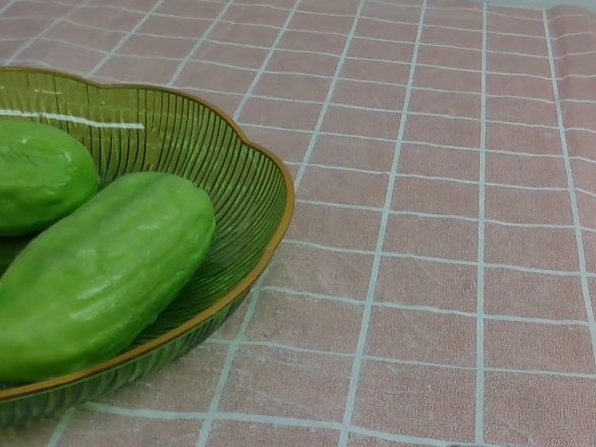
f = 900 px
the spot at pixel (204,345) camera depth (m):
0.36
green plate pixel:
(255,204)
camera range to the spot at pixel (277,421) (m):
0.33
